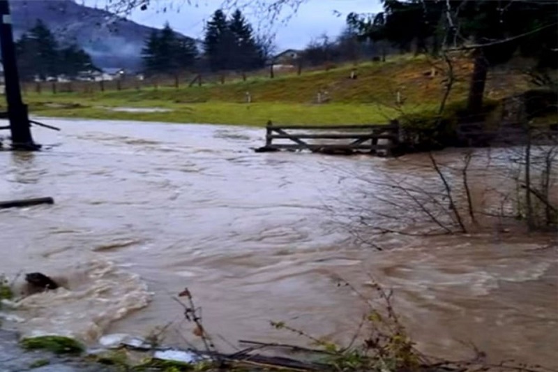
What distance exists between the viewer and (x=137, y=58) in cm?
6781

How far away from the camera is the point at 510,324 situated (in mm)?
7566

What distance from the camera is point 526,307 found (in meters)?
8.14

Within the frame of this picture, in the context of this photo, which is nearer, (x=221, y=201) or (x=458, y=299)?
(x=458, y=299)

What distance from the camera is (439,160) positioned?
21438 mm

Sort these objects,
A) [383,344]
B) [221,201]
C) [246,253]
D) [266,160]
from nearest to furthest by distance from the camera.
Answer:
[383,344], [246,253], [221,201], [266,160]

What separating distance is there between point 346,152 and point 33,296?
60.1ft

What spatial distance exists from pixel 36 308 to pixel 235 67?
146ft

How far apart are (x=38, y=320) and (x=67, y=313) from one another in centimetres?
40

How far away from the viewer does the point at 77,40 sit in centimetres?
659

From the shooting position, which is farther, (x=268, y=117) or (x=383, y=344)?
(x=268, y=117)

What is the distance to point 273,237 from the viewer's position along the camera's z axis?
12047 millimetres

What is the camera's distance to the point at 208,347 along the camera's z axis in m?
6.20

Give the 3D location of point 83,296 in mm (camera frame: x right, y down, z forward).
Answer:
(-2086, 1183, 8562)

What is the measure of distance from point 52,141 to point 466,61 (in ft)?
62.8

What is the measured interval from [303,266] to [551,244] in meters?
3.37

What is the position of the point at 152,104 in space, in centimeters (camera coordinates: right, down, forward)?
(-939, -605, 5956)

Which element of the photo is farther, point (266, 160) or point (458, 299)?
point (266, 160)

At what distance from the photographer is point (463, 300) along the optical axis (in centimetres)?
838

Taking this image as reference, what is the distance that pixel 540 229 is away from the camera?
36.9 ft

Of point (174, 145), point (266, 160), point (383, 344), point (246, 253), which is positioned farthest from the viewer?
point (174, 145)

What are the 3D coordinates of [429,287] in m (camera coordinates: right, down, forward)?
(1.67, 1.13, 8.92)

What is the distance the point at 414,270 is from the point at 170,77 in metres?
66.9
